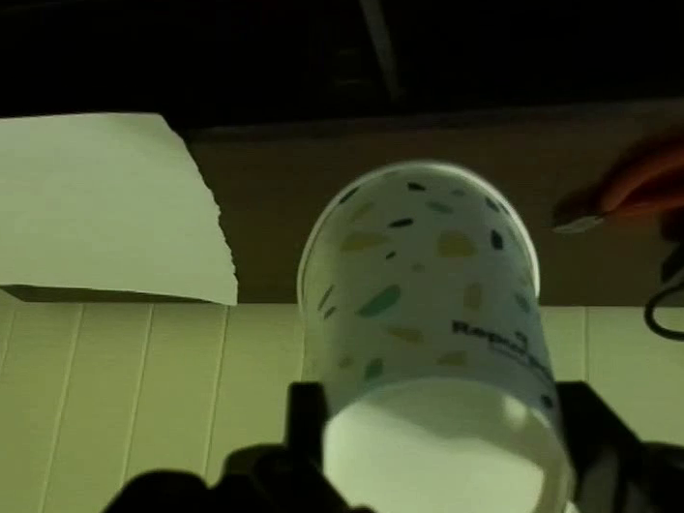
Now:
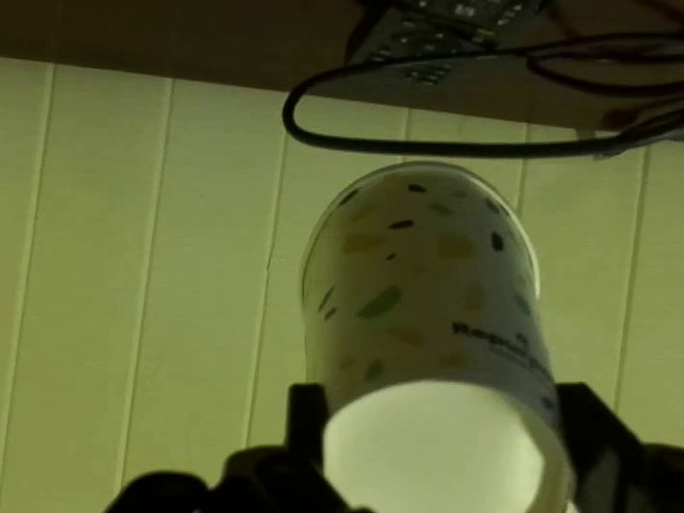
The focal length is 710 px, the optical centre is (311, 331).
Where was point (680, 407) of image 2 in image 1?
out of view
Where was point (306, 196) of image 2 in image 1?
[611, 387]
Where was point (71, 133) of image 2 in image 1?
hidden
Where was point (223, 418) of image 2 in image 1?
out of view
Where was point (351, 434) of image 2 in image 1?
moved
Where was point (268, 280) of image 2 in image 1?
hidden
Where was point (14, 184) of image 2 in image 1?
hidden
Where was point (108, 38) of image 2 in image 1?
hidden
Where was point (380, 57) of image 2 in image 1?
out of view
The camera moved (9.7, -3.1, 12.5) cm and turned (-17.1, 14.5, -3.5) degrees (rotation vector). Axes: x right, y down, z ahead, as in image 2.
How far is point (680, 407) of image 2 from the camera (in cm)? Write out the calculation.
Same point in image 1: out of view, so can't triangulate
Depth ≈ 48.7 cm
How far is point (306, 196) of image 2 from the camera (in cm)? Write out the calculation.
Same point in image 1: (611, 387)
Lens distortion: small
Corrected for the turn = (611, 387) rotated by (17.1, -14.5, 3.5) degrees = (421, 187)
Parallax in x = 421 - 306 = 115 px
Pixels from centre = 421 - 311 = 110 px
Depth = (focal length * move right - pixels from centre * move ahead) / parallax = (710 * 9.7 - 110 * 12.5) / 115 = (6887 - 1375) / 115 = 5512 / 115 = 47.9 cm
